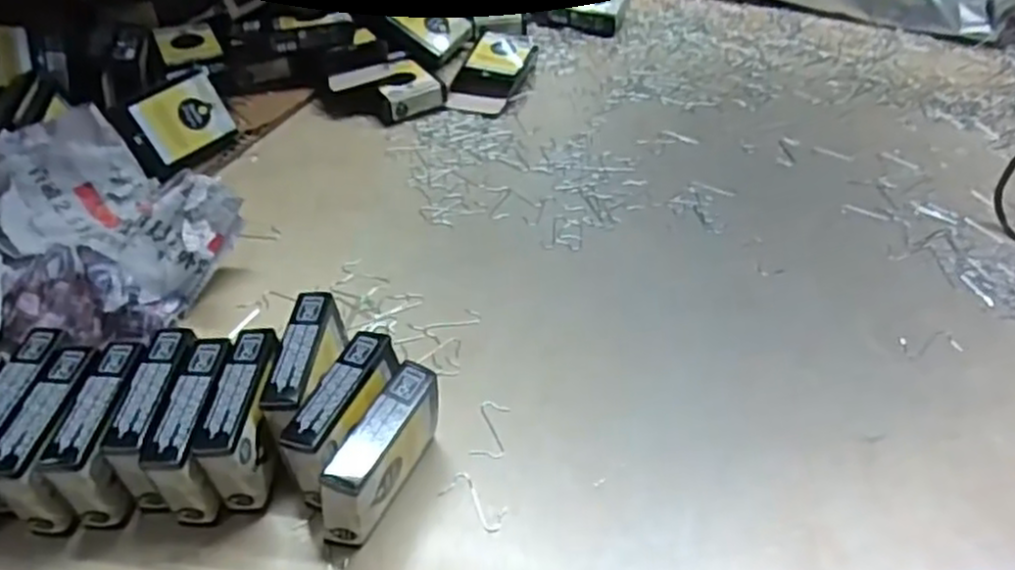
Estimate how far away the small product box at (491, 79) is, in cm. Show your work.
Endpoints: (516, 35), (467, 112)
True span ≈ 8.1 cm
Span in the image = √((516 − 467)² + (112 − 35)²) = 91 px
Focal length ≈ 750 px
Distance from the camera = focal length × true span / span in the image = 750 × 8.1 / 91 = 66.8 cm
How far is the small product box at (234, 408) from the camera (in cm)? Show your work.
Endpoints: (241, 331), (236, 510)
True span ≈ 9.0 cm
Span in the image = √((241 − 236)² + (510 − 331)²) = 179 px
Distance from the camera = focal length × true span / span in the image = 750 × 9.0 / 179 = 37.7 cm
